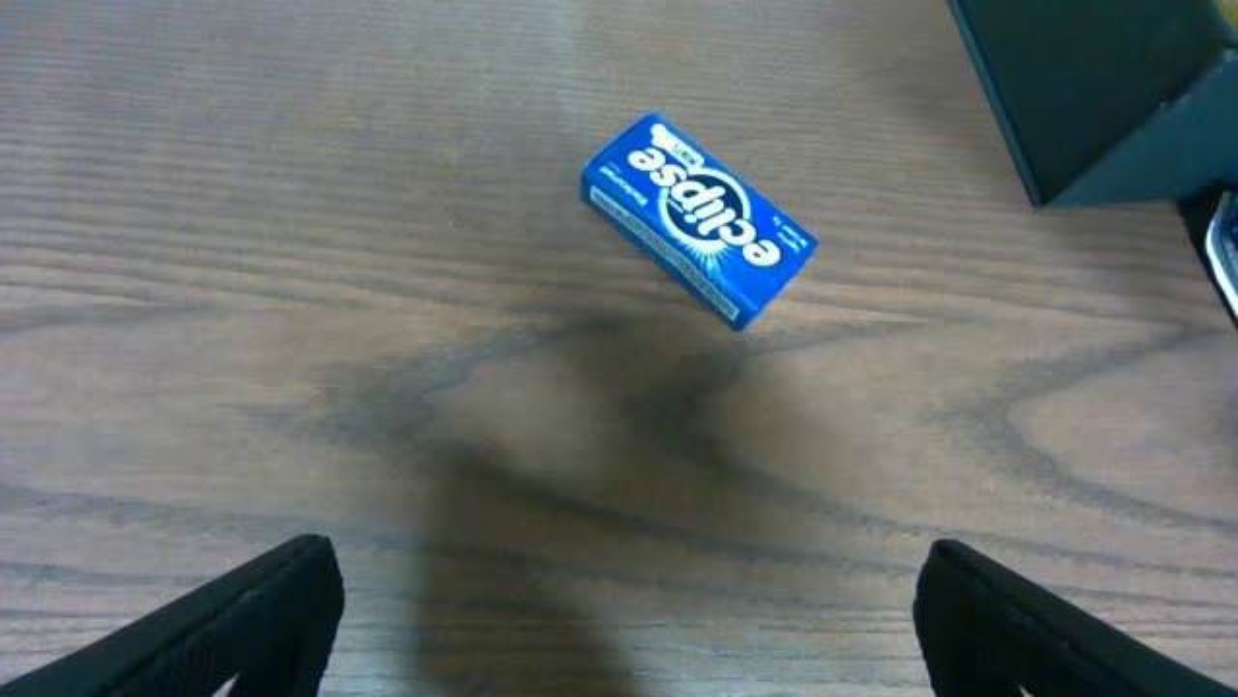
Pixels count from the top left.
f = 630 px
The physical length of the blue Eclipse gum box comes to roughly 0.077 meters.
The real-world width of the blue Eclipse gum box is close to 0.039 meters.
